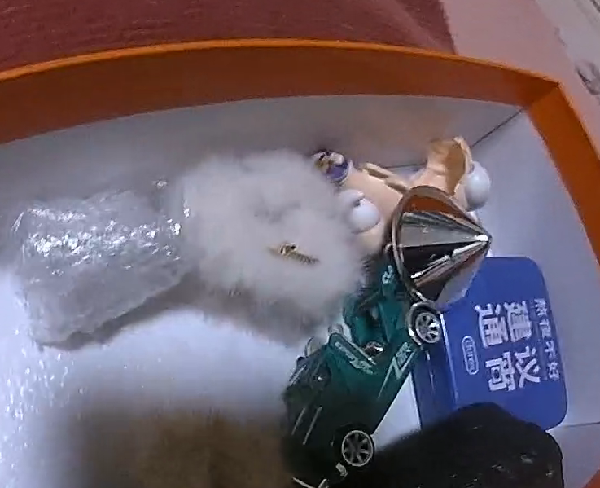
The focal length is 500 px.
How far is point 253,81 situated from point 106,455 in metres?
0.096

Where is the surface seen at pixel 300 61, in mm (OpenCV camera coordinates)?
(1, -41, 106)

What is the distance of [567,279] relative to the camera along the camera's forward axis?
0.532 feet

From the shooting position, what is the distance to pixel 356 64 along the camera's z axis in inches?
4.49

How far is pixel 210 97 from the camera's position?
10.5 centimetres

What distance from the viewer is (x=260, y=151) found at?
5.21 inches

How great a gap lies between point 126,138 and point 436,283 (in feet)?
0.275

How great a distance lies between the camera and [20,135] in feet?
0.285

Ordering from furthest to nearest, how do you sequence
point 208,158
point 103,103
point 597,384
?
point 597,384 → point 208,158 → point 103,103

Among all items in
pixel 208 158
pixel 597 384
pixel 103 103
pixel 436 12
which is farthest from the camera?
pixel 436 12

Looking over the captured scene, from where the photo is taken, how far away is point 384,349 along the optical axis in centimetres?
12.6

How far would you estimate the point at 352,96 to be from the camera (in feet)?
0.411

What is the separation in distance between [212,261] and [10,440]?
68 mm

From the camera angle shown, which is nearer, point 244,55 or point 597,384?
point 244,55

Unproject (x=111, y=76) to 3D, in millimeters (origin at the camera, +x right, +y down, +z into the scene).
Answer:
(-33, -33, 87)

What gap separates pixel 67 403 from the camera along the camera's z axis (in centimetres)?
11.1

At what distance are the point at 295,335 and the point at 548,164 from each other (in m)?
0.110

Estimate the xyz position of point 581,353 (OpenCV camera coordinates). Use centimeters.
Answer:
(10.2, 3.1, 15.8)

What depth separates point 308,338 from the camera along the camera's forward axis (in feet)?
0.448

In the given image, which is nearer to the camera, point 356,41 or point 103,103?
point 103,103

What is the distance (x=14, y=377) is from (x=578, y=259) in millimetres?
179

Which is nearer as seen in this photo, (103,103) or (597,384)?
(103,103)

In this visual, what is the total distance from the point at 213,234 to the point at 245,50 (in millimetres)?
44
